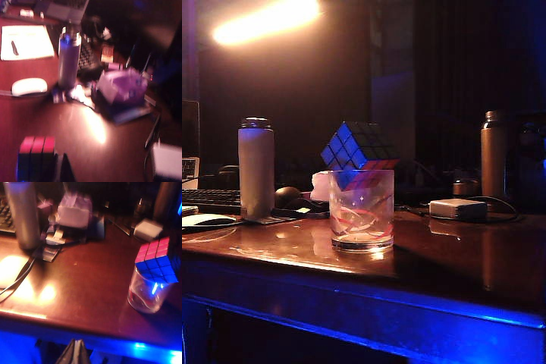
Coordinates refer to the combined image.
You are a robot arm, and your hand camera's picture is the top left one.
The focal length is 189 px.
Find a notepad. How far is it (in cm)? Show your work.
Position in the image: (25, 42)
Edges: (0, 42), (51, 42)
Size in pixels = 51 - 0 = 51 px
True size ~ 22.3 cm
Depth = focal length * true size / size in pixels = 189 * 22.3 / 51 = 82.6 cm
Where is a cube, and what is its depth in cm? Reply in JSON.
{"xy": [36, 158], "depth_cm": 30.9}
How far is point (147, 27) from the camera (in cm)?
72.5
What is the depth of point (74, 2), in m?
1.159
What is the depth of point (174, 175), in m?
0.425
